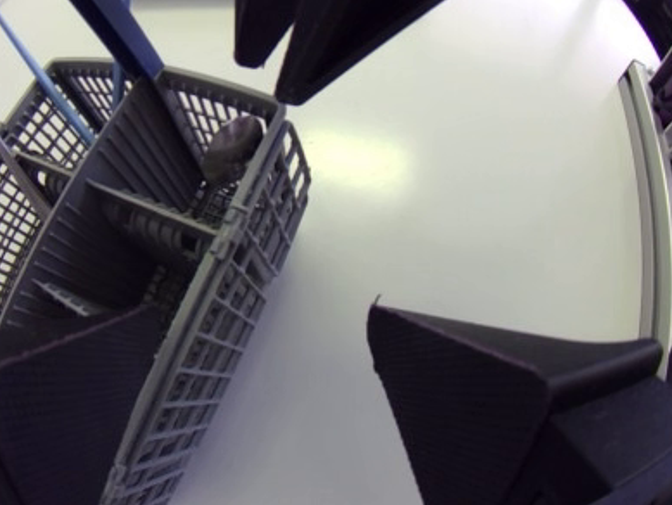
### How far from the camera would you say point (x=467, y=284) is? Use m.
0.25 m.

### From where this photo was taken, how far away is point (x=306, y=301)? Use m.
0.24 m.

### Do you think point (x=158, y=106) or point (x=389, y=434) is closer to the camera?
Point (x=158, y=106).

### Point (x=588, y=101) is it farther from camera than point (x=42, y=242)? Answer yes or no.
Yes.

